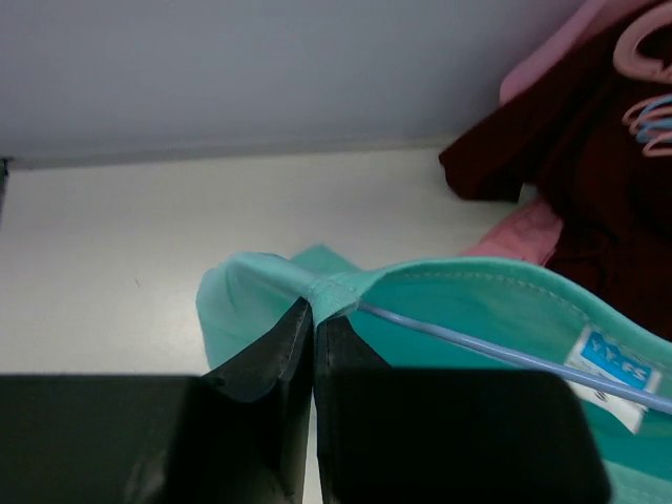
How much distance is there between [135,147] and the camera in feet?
2.047

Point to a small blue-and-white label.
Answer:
(609, 363)

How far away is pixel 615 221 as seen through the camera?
21.76 inches

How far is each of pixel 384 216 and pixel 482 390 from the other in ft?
1.936

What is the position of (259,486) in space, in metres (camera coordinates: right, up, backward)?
(-0.012, -0.037, -0.066)

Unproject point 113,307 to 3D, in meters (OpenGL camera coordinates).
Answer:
(-0.290, -0.065, -0.543)

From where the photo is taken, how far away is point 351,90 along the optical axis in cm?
56.9

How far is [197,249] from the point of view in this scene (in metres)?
0.579

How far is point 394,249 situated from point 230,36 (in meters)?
0.344

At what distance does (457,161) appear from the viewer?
59.1 centimetres

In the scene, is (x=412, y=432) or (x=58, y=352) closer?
(x=412, y=432)

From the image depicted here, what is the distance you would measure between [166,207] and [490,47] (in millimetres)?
495

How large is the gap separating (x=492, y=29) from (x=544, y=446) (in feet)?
1.906

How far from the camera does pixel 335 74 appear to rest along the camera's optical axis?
1.762 ft

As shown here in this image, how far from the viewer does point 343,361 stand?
0.085 meters

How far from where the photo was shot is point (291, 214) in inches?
23.93

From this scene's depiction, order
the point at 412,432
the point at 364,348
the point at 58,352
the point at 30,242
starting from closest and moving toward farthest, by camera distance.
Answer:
the point at 412,432 → the point at 364,348 → the point at 58,352 → the point at 30,242
